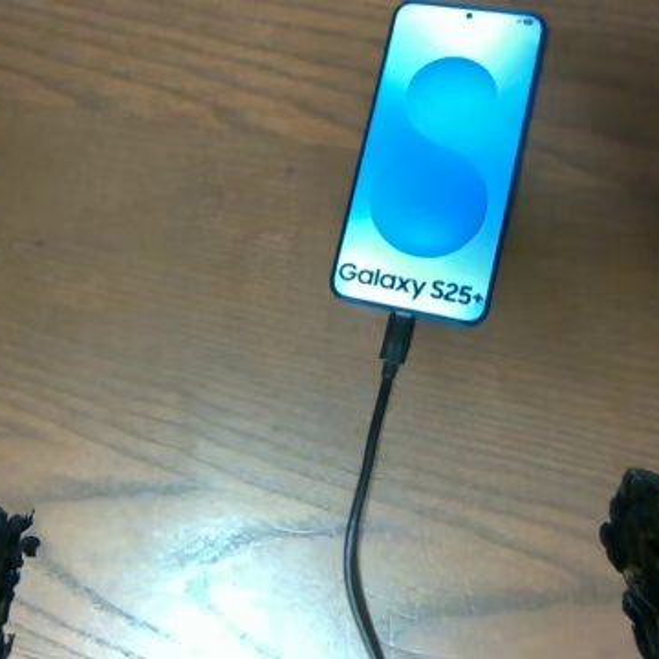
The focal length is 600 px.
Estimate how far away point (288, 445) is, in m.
0.284
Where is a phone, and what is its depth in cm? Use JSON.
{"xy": [464, 57], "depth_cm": 28.8}
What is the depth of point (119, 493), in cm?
29.3
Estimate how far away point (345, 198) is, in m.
0.296
